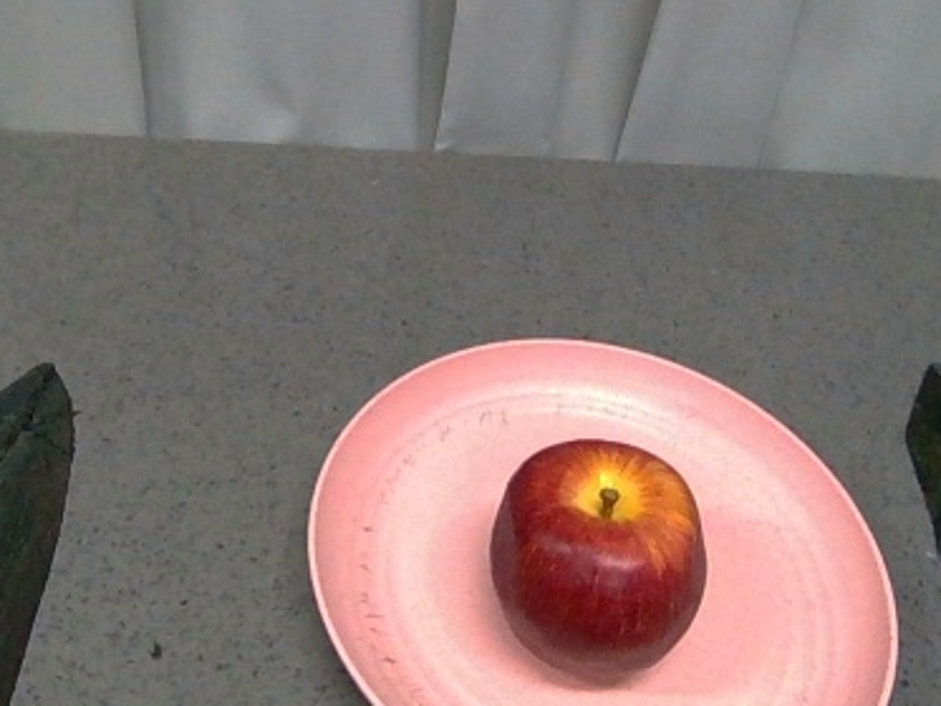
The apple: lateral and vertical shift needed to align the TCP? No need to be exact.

right 61 mm / down 200 mm

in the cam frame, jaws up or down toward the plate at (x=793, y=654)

down

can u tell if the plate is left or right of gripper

right

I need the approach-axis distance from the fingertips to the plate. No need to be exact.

169 mm

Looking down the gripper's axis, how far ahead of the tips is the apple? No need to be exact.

156 mm

